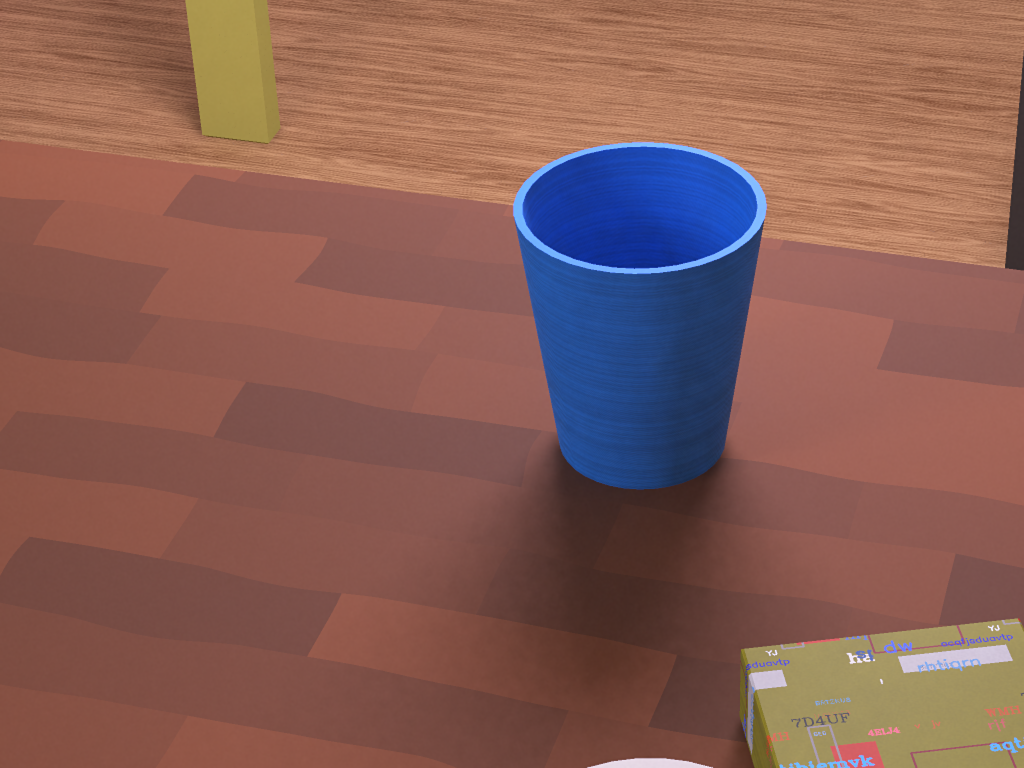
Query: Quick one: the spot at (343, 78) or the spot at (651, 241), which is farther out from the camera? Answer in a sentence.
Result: The spot at (343, 78) is further.
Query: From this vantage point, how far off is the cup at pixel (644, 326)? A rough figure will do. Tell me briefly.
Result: Somewhere near 82 centimetres.
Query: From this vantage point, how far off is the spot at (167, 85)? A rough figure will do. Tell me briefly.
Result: Somewhere near 309 centimetres.
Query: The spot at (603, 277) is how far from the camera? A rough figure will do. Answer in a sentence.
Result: I'd say 81 centimetres.
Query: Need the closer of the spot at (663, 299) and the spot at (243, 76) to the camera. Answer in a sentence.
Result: The spot at (663, 299) is closer to the camera.
